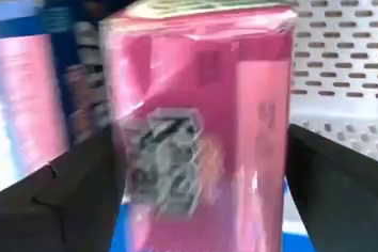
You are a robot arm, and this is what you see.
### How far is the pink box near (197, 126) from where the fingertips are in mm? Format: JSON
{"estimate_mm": 33}

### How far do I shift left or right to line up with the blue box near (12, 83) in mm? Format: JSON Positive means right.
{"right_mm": -52}

